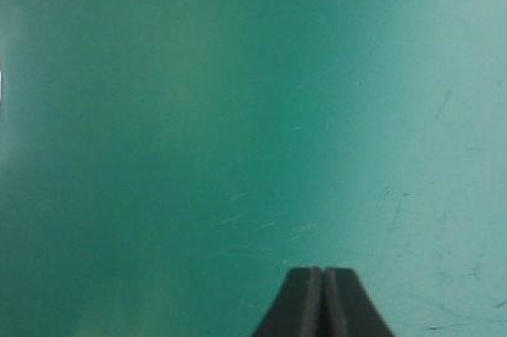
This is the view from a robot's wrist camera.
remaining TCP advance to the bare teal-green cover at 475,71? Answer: Around 33.0 cm
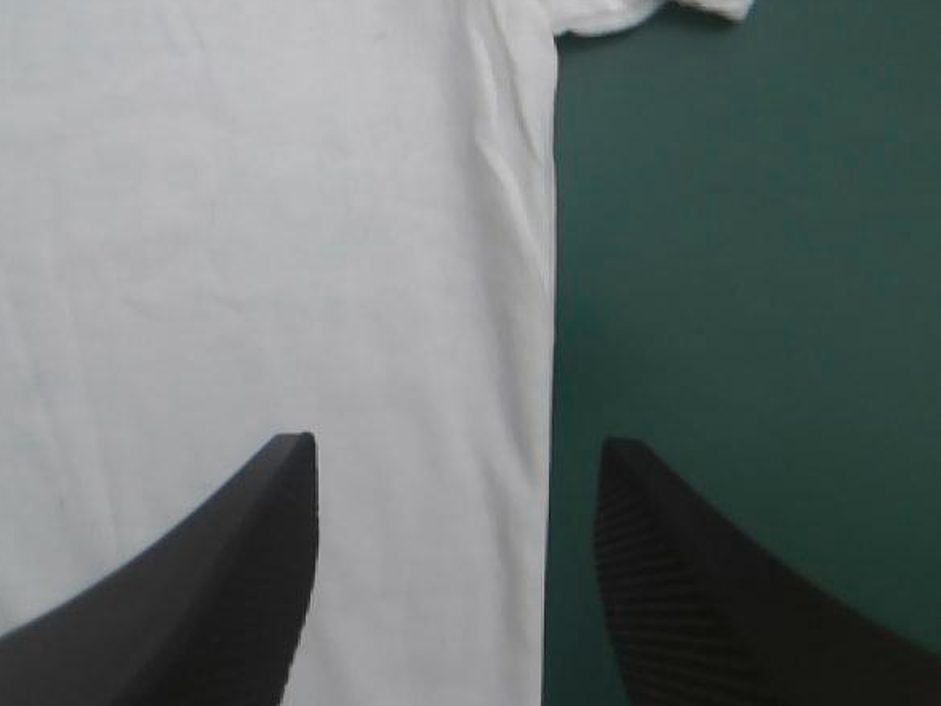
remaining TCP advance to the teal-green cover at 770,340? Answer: Around 11.9 cm
